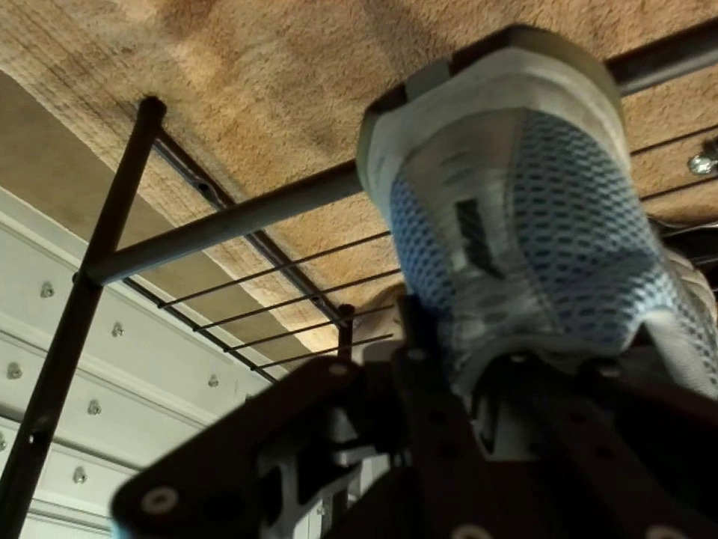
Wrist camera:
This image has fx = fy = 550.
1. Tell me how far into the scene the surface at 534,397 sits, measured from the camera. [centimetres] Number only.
10.4
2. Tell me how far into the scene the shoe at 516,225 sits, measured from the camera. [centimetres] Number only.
13.3
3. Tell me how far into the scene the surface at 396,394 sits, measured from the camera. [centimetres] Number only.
11.1
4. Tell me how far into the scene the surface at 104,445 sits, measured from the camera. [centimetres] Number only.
153.7
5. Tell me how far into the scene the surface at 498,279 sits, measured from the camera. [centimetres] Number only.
13.1
